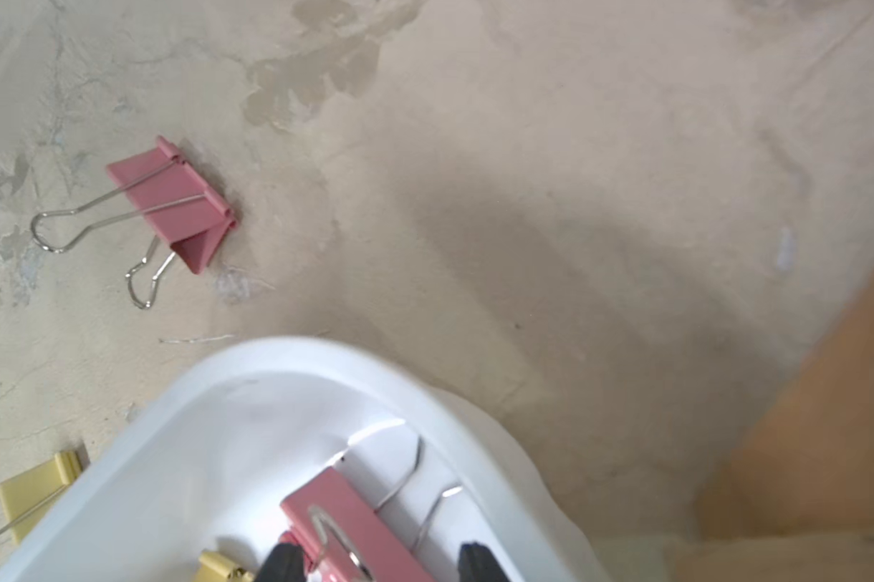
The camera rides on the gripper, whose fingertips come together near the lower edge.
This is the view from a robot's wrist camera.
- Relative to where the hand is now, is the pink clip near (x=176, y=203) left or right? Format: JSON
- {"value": "left"}
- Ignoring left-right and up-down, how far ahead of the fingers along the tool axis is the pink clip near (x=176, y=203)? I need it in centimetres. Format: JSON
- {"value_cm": 11.2}
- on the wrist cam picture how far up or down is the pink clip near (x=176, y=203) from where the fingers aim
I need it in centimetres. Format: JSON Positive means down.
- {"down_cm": -3.8}
